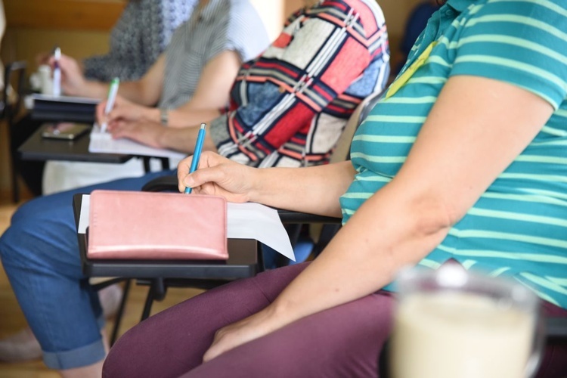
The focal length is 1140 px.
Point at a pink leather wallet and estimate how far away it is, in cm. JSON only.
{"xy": [156, 227], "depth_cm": 147.2}
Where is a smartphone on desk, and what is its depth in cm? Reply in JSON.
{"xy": [65, 131], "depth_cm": 245.1}
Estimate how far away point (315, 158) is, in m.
2.263
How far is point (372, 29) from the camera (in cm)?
218.4
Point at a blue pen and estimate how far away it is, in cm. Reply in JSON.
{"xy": [196, 153], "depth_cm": 180.0}
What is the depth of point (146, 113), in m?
2.688
